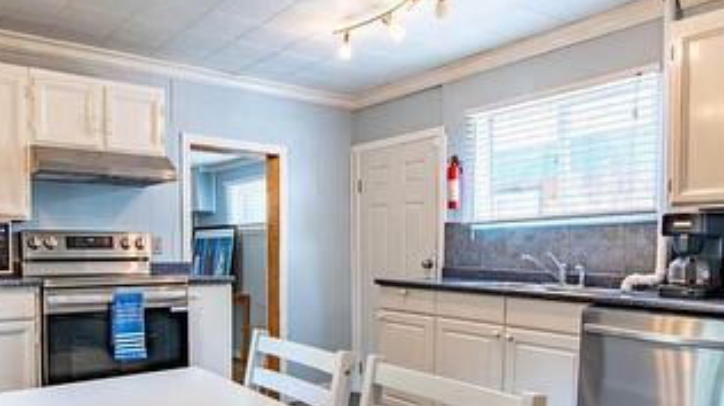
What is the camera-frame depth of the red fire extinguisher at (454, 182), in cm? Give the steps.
Opposite edges: (455, 154), (452, 210)
True span across the view ≈ 36.9 cm
Span in the image = √((455 - 452)² + (210 - 154)²) = 56 px
Focal length ≈ 590 px
Distance = focal length × true span / span in the image = 590 × 36.9 / 56 = 388.8 cm
